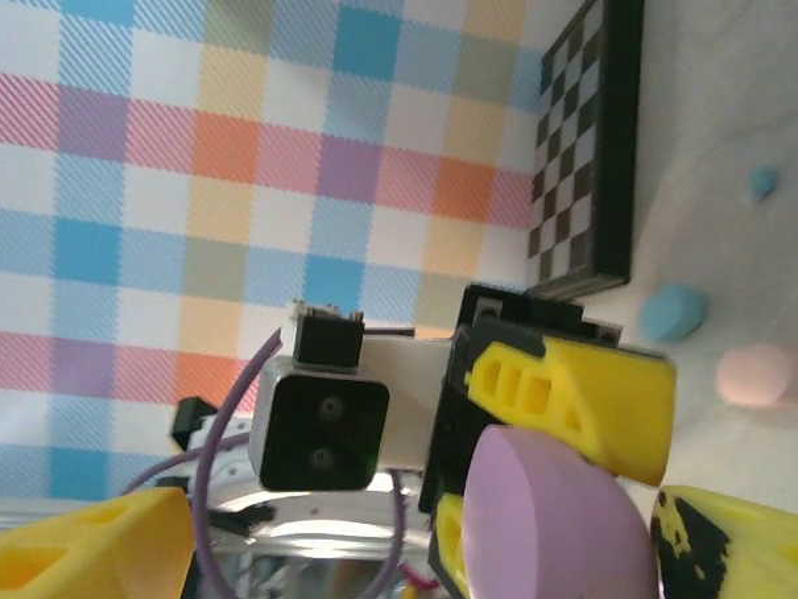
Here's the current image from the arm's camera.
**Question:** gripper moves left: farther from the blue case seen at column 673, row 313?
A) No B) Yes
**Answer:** B) Yes

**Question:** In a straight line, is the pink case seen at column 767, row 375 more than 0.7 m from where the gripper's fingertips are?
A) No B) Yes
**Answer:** A) No

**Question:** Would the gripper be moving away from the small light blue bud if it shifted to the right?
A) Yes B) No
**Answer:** B) No

